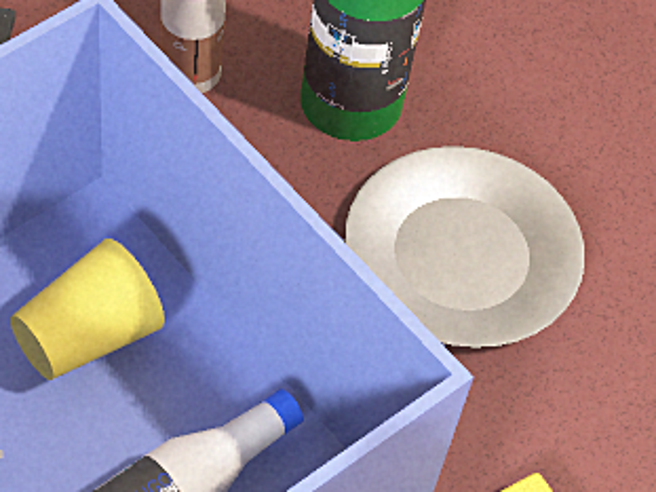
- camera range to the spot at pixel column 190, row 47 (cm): 144
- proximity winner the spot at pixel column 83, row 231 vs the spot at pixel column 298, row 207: spot at pixel column 298, row 207
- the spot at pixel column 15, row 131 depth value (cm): 130
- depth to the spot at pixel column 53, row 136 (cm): 134
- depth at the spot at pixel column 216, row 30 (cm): 144
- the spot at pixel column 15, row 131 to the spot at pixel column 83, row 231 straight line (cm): 13
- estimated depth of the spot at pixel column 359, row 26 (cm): 136
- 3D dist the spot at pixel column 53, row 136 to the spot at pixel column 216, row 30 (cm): 18
